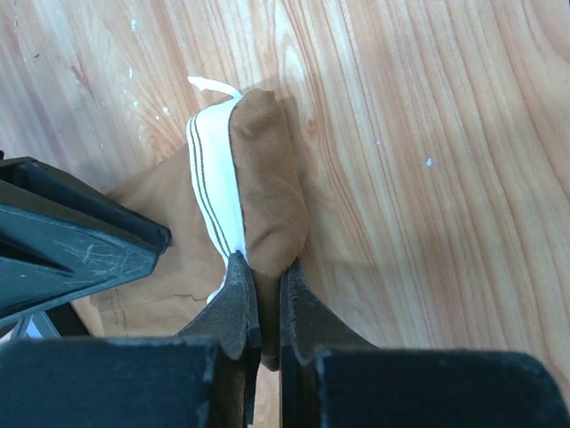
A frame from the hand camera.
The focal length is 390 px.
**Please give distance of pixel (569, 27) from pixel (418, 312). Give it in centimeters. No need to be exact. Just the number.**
9

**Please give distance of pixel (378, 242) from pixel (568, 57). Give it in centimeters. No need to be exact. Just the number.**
7

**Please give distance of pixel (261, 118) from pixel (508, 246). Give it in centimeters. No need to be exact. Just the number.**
9

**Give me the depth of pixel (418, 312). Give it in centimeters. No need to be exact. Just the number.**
14

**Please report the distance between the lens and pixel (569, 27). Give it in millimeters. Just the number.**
89

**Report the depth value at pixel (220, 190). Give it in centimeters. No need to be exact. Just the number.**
14

